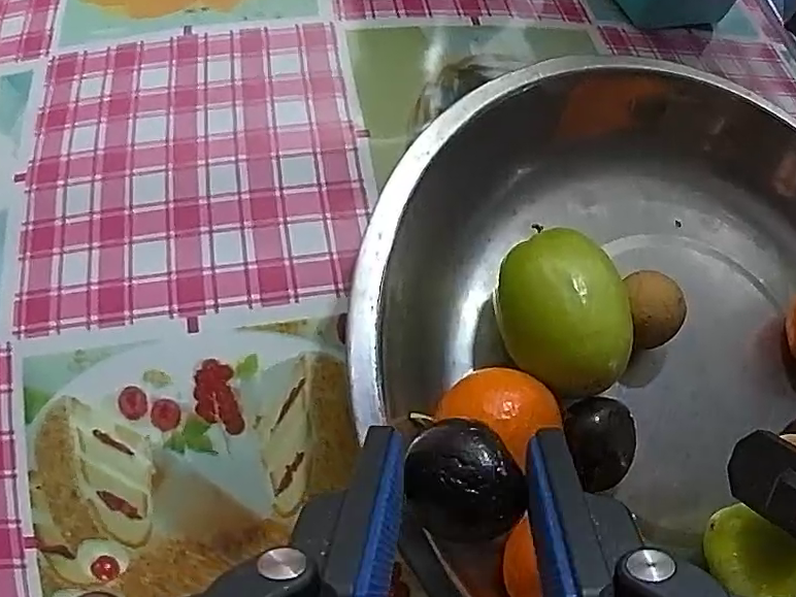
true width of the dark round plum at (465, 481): 1.8cm
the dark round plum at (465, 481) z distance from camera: 11.0cm
